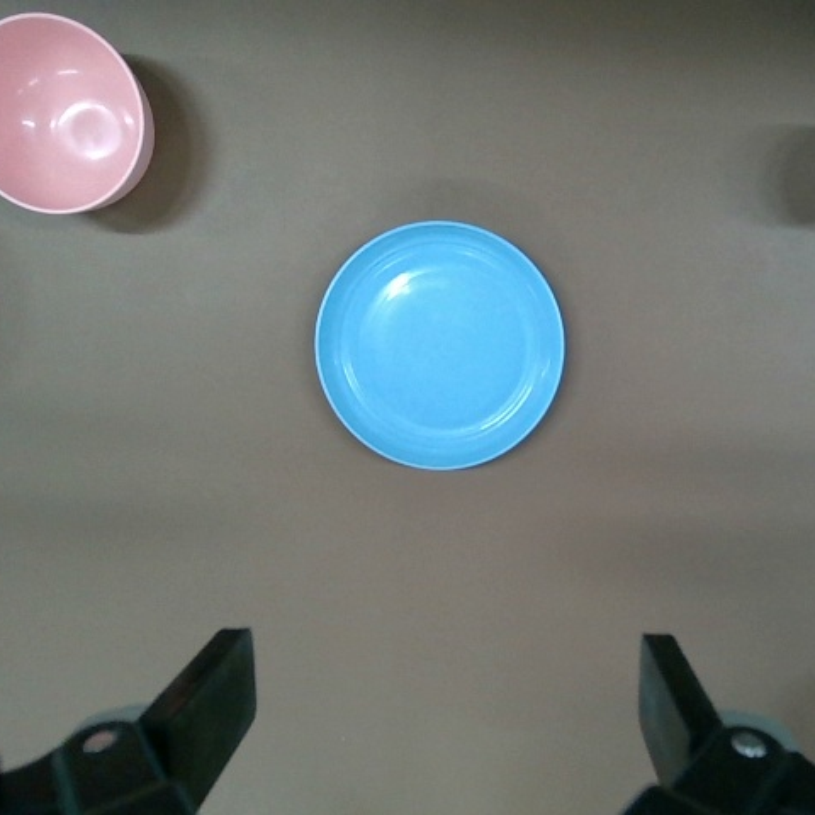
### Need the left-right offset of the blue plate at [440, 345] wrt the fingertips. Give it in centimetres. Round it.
left by 3

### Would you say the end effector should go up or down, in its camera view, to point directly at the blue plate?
up

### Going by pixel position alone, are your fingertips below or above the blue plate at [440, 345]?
below

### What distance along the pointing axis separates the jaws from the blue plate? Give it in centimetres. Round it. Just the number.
39

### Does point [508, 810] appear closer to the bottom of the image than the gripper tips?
yes

